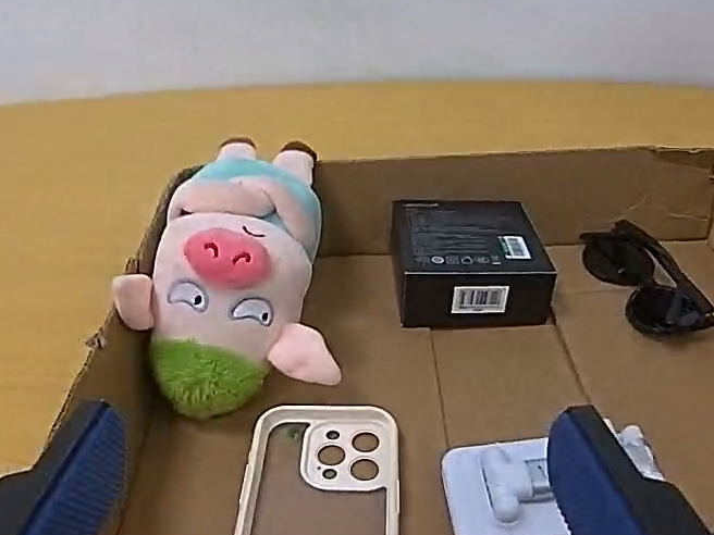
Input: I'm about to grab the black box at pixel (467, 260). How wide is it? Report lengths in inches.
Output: Close to 4 inches.
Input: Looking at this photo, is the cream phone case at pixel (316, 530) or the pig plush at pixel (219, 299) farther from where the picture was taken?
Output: It's the pig plush.
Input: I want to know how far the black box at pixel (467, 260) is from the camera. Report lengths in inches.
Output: The camera is 17 inches from the black box at pixel (467, 260).
